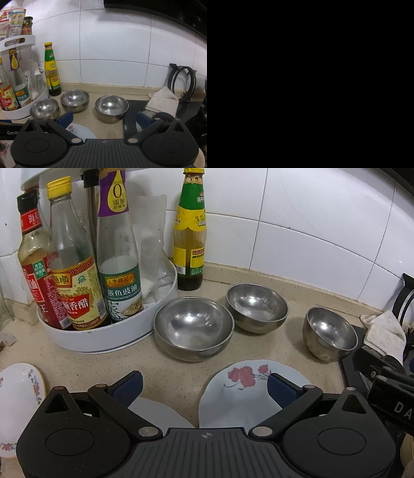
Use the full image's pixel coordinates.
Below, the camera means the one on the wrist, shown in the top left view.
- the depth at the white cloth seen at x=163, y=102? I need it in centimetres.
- Approximately 37.7cm.
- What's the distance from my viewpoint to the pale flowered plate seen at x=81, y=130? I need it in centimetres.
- Approximately 26.5cm.
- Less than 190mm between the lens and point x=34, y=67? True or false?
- False.
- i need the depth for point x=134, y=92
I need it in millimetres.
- Approximately 486mm.
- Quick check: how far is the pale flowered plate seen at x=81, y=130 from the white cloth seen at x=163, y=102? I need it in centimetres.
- Approximately 35.8cm.
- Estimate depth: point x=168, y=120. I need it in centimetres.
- Approximately 27.5cm.
